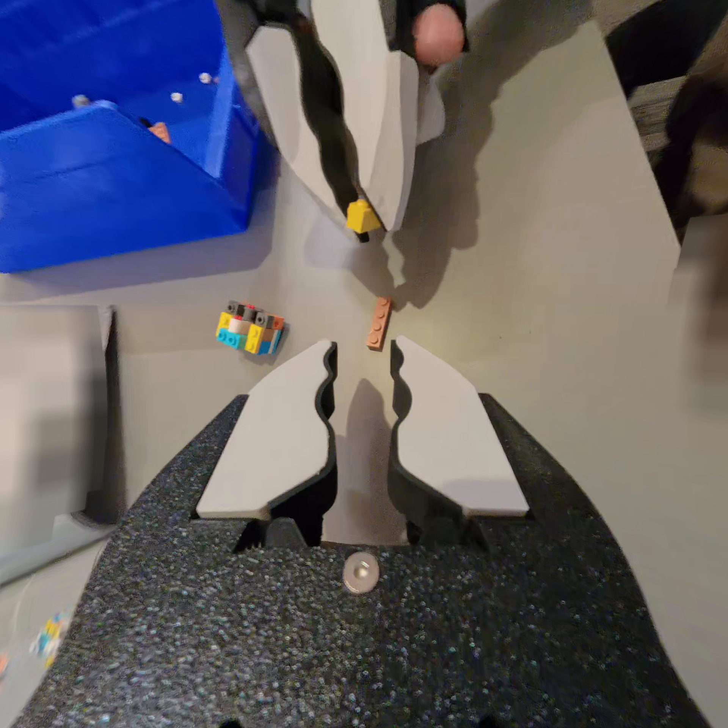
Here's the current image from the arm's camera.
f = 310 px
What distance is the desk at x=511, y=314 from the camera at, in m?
Roughly 0.169 m
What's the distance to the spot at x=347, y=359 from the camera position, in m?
Roughly 0.187 m
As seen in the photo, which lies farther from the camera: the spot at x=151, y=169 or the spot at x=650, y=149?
The spot at x=650, y=149
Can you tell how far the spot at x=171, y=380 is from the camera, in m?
Roughly 0.216 m
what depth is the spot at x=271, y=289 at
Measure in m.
Roughly 0.214 m
